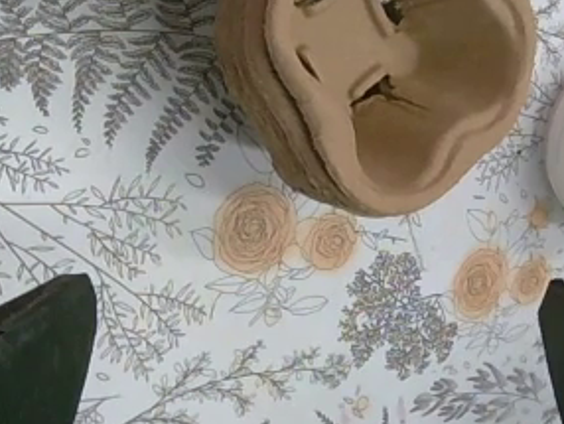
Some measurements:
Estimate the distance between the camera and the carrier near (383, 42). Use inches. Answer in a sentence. The carrier near (383, 42) sits about 12 inches away.
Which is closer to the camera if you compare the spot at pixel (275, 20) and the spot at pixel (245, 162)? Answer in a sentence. It's the spot at pixel (275, 20).
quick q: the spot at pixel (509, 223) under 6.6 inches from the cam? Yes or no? No.
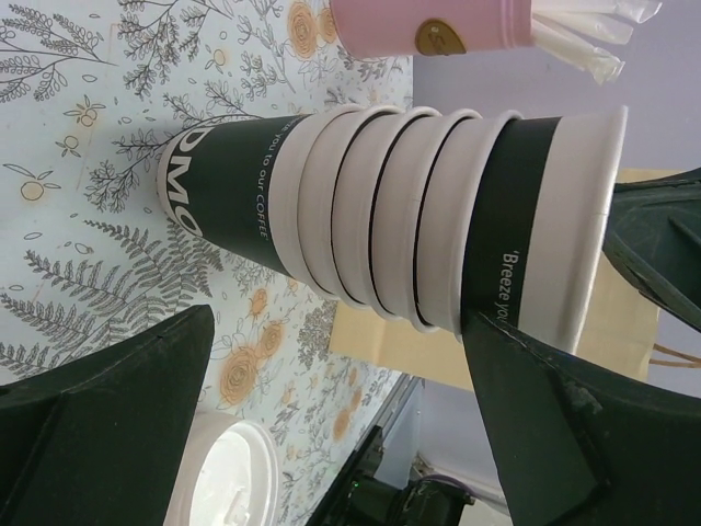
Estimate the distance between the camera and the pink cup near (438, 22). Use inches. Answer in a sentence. The pink cup near (438, 22) sits about 13 inches away.
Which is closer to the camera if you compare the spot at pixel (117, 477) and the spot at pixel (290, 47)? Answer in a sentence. It's the spot at pixel (117, 477).
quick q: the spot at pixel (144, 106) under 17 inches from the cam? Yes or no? Yes.
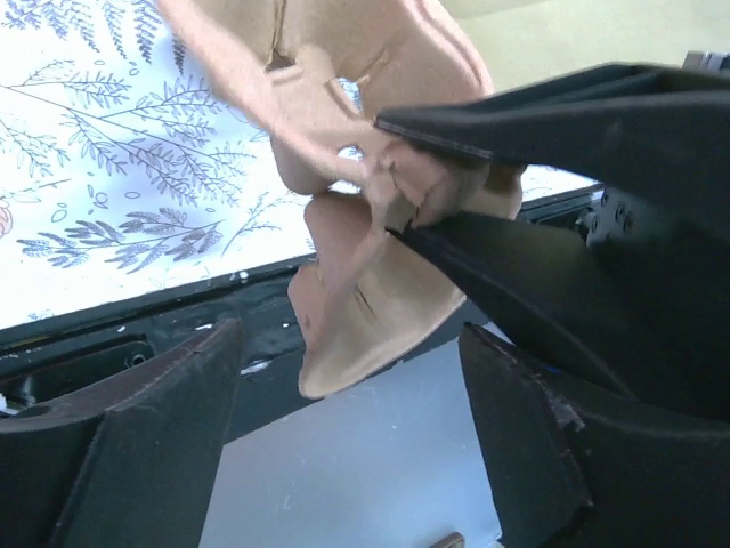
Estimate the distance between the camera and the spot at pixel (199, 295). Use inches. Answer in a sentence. The spot at pixel (199, 295) sits about 12 inches away.
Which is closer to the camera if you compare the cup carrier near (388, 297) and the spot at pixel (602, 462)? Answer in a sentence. It's the spot at pixel (602, 462).
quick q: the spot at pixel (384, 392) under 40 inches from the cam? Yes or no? Yes.
